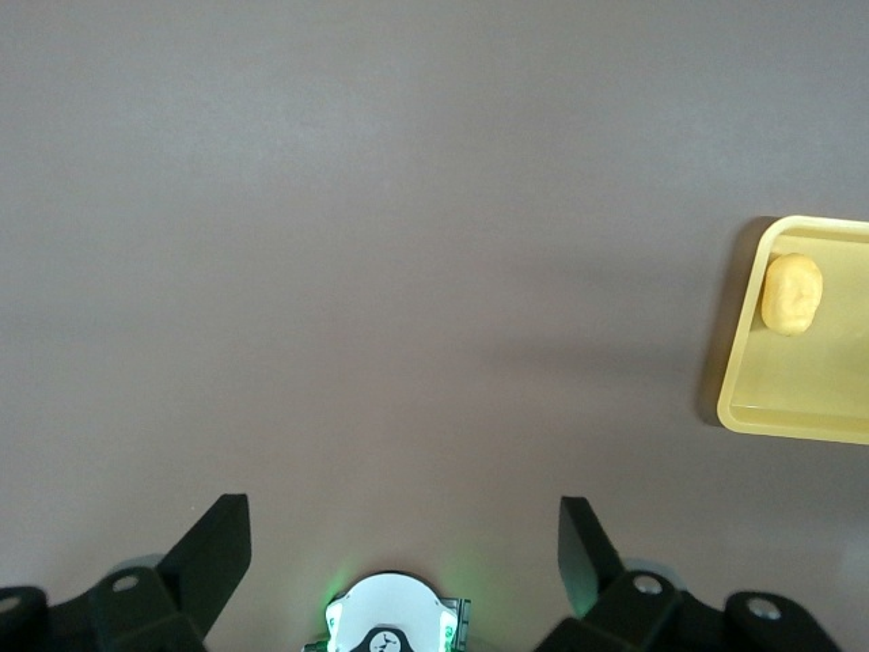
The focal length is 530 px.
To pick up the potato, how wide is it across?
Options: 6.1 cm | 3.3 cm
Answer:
6.1 cm
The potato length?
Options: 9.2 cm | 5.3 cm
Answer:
9.2 cm
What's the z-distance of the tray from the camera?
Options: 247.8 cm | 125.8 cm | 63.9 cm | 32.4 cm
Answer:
63.9 cm
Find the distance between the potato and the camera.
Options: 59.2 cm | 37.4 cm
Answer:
59.2 cm
